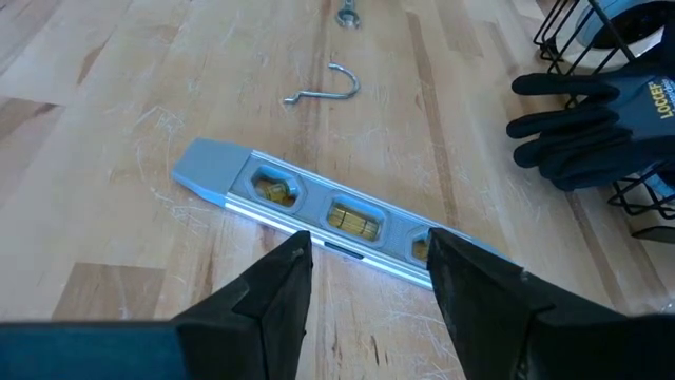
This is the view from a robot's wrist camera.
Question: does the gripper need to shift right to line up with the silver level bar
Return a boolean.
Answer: false

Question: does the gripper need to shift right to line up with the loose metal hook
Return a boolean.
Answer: false

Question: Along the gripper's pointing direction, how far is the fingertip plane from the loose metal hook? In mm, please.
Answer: The loose metal hook lies ahead of the gripper tips, along the gripper axis, by 200 mm.

